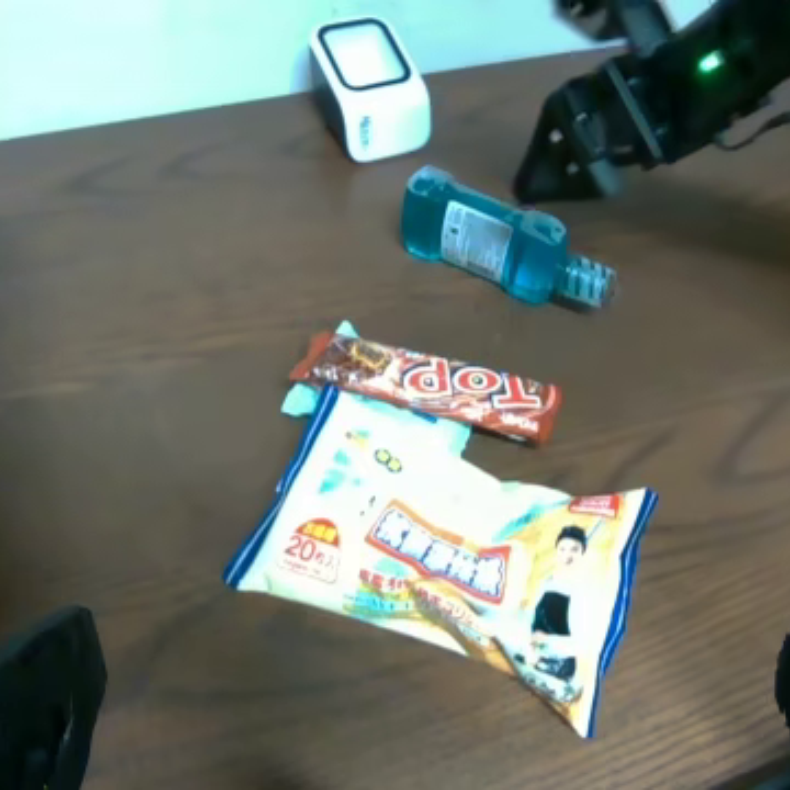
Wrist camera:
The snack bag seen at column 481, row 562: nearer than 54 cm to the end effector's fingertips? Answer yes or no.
yes
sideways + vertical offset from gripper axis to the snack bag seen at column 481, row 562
right by 2.6 cm and down by 18.7 cm
